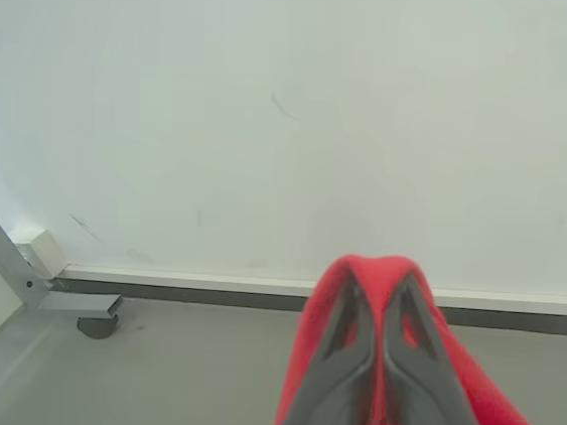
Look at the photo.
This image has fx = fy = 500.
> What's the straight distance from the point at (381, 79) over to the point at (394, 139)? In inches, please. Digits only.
2.9
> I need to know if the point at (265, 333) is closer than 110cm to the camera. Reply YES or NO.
YES
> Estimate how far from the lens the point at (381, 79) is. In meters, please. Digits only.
0.544
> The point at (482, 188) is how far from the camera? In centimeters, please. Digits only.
55.8
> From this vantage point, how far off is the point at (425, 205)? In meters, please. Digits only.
0.609
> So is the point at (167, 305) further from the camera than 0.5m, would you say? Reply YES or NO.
YES
